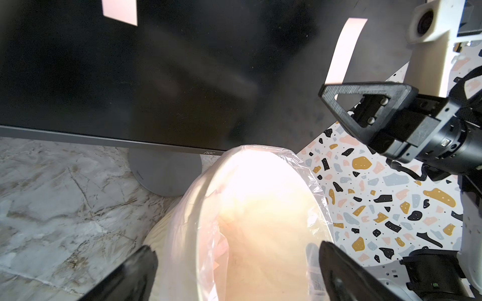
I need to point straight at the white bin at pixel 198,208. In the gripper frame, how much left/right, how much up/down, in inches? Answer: left 1.5 inches, then down 0.9 inches
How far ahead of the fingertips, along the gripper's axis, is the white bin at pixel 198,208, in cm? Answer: 5.5 centimetres
